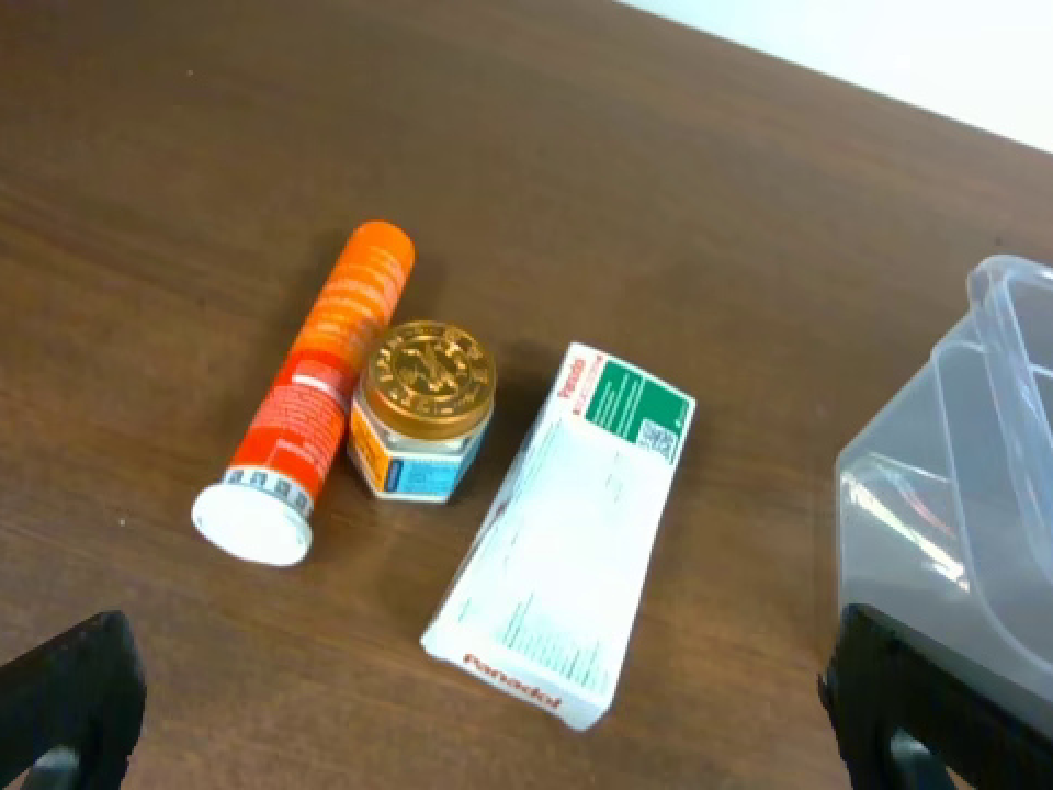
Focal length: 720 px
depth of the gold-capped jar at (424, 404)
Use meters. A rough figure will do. 0.20 m, roughly.
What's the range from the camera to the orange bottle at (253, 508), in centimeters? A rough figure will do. 20 cm.
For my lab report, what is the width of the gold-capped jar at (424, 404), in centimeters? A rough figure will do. The gold-capped jar at (424, 404): about 4 cm.
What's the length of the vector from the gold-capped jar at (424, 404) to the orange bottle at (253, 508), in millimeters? roughly 55 mm
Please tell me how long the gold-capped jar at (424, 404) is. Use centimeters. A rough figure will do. About 6 cm, I think.
